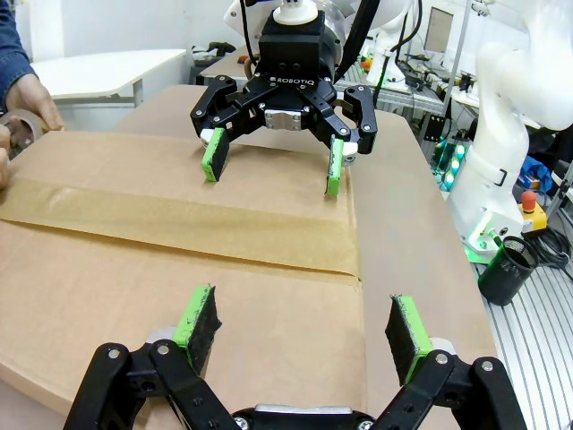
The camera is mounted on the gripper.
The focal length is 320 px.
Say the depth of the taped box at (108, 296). About 0.151 metres
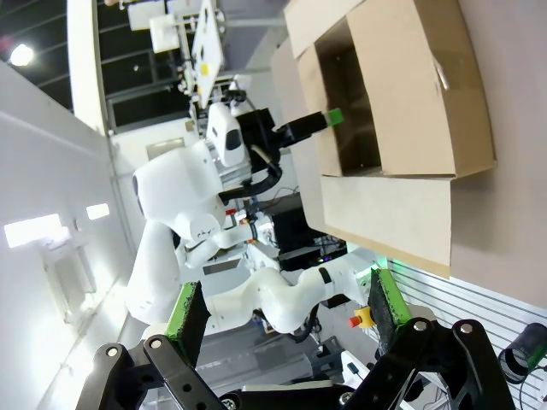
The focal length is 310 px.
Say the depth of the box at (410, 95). About 0.337 metres
